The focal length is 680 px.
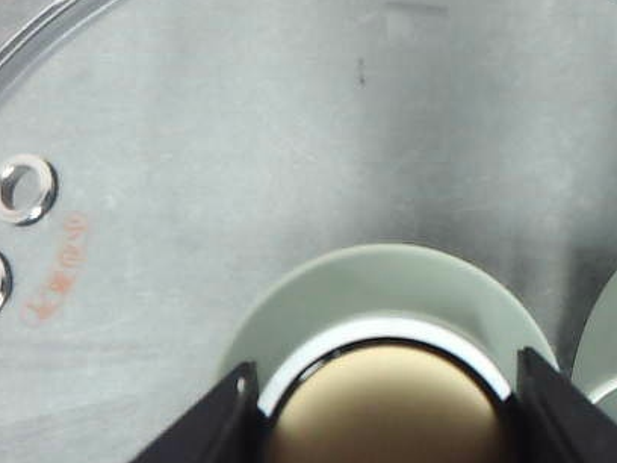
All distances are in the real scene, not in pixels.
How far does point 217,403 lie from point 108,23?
363 mm

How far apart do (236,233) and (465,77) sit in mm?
158

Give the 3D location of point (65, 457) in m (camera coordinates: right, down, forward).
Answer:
(-0.127, 0.120, 0.390)

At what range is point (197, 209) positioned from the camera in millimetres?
396

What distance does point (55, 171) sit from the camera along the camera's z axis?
1.329ft

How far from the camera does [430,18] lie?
392 mm

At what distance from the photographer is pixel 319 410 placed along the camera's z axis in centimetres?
9.3

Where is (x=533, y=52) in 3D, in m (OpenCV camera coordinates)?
(0.130, -0.104, 0.384)

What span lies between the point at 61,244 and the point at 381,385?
341 millimetres

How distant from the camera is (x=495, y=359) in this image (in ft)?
0.323

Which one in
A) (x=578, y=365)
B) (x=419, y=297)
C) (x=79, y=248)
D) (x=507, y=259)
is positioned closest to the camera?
(x=419, y=297)

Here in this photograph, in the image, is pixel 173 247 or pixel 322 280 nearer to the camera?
pixel 322 280

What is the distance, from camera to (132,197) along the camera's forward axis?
400 mm

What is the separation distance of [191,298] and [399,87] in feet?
0.549

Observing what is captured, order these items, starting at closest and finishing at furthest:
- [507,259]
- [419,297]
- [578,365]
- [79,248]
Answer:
[419,297], [578,365], [507,259], [79,248]

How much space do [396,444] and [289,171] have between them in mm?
309

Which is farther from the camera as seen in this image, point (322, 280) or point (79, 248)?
point (79, 248)

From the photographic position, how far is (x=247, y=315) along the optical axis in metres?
0.124

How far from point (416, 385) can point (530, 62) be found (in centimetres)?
33.5

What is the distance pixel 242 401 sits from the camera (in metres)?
0.093

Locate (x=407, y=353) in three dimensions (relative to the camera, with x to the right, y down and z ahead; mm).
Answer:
(14, 17, 93)

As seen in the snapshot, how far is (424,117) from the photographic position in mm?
388

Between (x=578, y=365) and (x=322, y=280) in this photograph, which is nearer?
(x=322, y=280)
